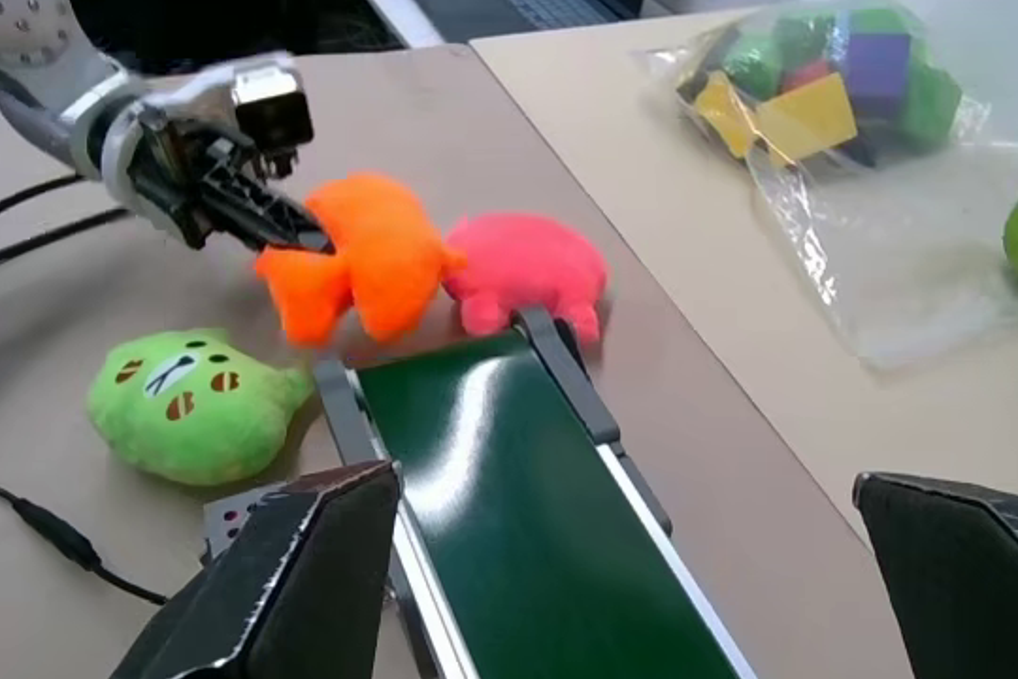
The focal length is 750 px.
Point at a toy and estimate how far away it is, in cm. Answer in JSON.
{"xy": [372, 253], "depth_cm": 36.9}
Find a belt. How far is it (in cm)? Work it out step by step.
Pixel: (534, 566)
Opposite edges: (429, 652), (668, 519)
Span in the image = sqrt((668 - 429)^2 + (652 - 519)^2) = 274 px
Real span: about 11.0 cm
Distance from the camera = focal length * real span / span in the image = 750 * 11.0 / 274 = 30.1 cm
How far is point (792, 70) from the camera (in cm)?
55.4
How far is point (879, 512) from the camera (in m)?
0.097
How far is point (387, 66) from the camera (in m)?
0.628
